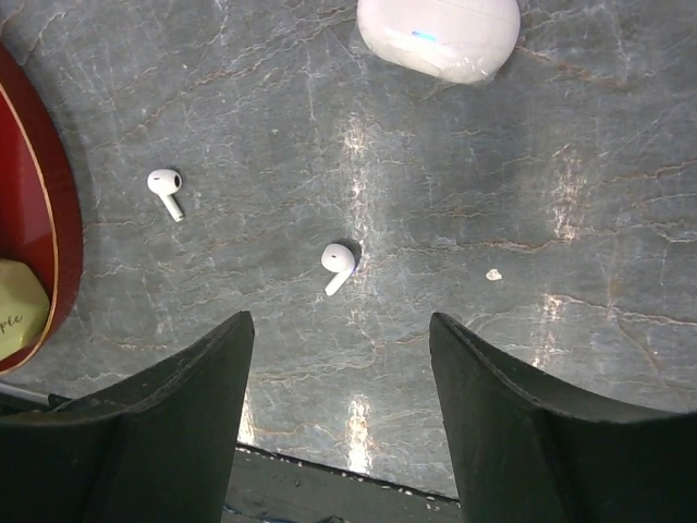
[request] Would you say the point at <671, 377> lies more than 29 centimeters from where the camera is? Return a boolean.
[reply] False
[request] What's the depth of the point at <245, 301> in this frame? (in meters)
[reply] Estimated at 0.267 meters.
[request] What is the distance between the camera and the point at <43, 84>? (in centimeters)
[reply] That's 26.5 centimeters.
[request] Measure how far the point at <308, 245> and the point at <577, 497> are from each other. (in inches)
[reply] Best guess: 7.6 inches.
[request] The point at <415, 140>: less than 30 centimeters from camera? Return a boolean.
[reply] True
